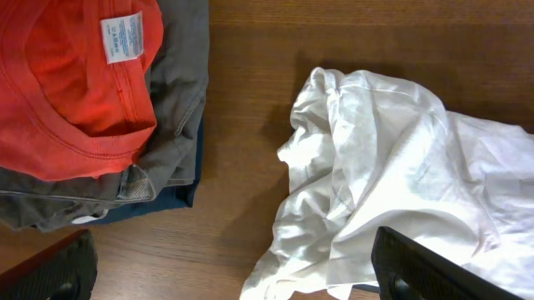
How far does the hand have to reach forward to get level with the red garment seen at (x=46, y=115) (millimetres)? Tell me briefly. It's 159 mm.
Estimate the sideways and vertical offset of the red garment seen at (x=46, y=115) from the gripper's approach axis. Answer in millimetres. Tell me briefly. You'd move 157 mm left and 20 mm down.
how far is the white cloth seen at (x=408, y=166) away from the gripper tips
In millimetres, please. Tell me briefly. The white cloth seen at (x=408, y=166) is 217 mm away.
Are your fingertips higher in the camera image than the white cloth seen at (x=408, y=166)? No.
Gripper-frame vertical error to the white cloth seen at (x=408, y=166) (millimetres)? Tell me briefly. The gripper should go 62 mm down.
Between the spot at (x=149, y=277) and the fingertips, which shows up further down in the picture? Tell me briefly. In the picture, the spot at (x=149, y=277) appears further down.
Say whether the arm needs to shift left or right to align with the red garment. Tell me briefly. Hmm, left.
